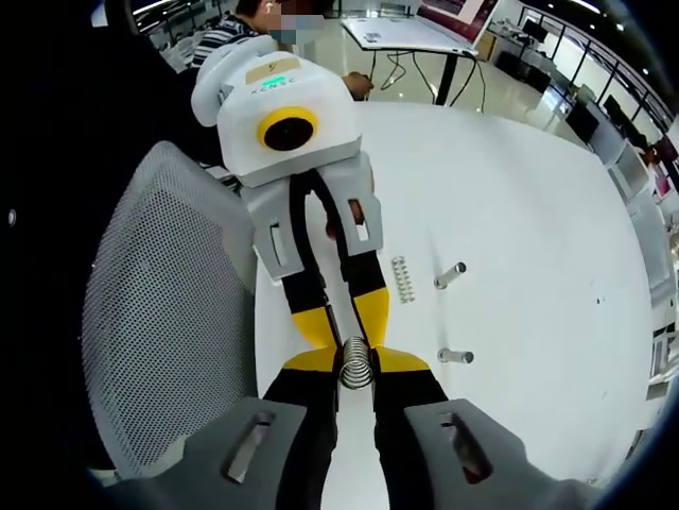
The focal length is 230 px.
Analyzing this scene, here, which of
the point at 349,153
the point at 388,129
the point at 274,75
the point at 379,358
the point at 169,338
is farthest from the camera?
the point at 388,129

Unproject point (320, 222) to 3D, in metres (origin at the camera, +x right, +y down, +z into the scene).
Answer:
(-0.033, -0.038, 0.283)

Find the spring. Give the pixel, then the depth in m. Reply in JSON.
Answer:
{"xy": [355, 368], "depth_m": 0.105}

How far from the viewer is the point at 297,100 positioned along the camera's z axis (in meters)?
0.071

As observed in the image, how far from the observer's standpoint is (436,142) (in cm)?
34.4

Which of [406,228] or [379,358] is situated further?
[406,228]

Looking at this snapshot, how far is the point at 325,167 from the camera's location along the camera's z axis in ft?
0.420

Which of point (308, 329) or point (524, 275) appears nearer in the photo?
point (308, 329)

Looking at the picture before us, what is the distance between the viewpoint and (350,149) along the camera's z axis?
0.115 meters

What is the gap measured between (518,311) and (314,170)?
292 millimetres

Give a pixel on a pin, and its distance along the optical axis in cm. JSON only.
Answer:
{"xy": [448, 276], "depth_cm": 21.6}

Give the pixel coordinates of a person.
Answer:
(256, 32)

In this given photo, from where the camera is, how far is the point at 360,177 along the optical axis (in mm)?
131

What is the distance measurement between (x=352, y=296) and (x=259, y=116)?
104 millimetres

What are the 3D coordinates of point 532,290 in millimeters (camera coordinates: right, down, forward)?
(261, 54, 235)

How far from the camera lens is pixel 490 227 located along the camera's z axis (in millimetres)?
275

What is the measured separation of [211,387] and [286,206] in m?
0.210

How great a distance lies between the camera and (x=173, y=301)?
0.541 feet

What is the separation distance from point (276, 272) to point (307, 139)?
7.6cm

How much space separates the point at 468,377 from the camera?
0.200 meters

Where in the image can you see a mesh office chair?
(160, 320)
